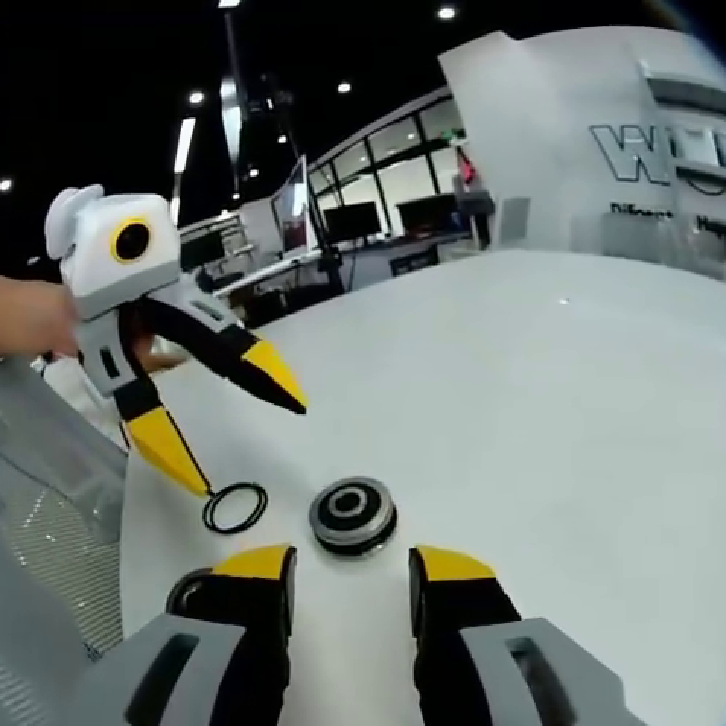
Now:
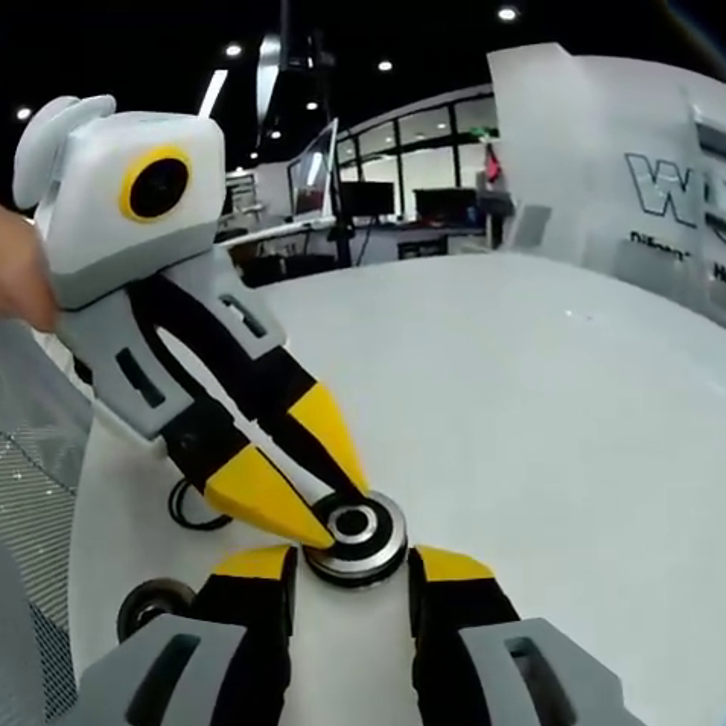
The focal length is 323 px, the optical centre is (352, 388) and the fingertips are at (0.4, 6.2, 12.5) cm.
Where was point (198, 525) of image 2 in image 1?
[229, 530]
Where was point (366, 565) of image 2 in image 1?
[360, 531]
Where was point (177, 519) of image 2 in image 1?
[211, 528]
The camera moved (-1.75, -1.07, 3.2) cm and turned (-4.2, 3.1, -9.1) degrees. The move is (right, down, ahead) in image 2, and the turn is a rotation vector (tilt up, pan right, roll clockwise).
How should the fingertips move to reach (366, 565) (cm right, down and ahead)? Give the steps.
Match in image 1: (360, 531)
Lens distortion: too large to triangulate
Estimated depth ≈ 10.3 cm
Right of the camera ≈ 0.5 cm
Down from the camera ≈ 6.3 cm
From the fingertips = (right, down, depth) - fingertips = (0.5, 6.3, 10.3) - (0.4, 6.2, 12.5) = (0.1, 0.1, -2.2) cm
Would the fingertips close on that exact spot? yes
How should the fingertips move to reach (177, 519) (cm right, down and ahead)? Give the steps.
Match in image 1: (211, 528)
Lens distortion: too large to triangulate
Estimated depth ≈ 13.9 cm
Right of the camera ≈ -9.0 cm
Down from the camera ≈ 6.8 cm
From the fingertips = (right, down, depth) - fingertips = (-9.0, 6.8, 13.9) - (0.4, 6.2, 12.5) = (-9.4, 0.6, 1.4) cm
Would the fingertips close on that exact spot? no
